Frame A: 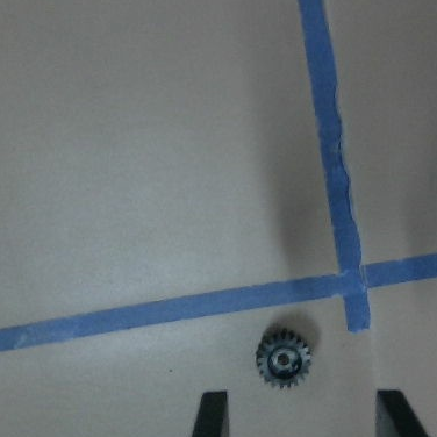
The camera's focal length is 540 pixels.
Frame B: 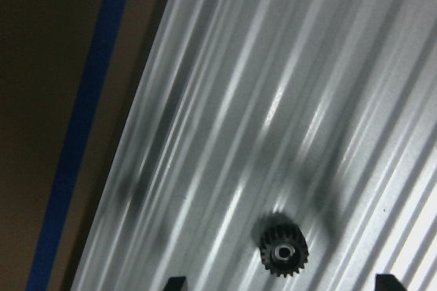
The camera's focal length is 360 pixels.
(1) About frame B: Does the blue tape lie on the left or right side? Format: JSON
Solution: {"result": "left"}
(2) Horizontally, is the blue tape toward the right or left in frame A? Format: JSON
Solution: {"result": "right"}
